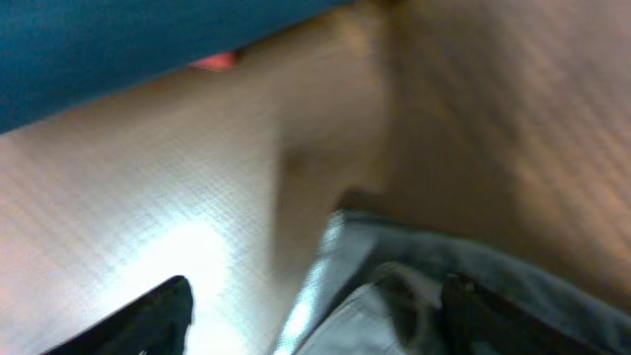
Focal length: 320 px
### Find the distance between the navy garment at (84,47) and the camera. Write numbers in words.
seven centimetres

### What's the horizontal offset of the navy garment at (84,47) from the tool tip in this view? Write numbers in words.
left: five centimetres

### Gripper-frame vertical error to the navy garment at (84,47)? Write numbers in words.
up: seven centimetres

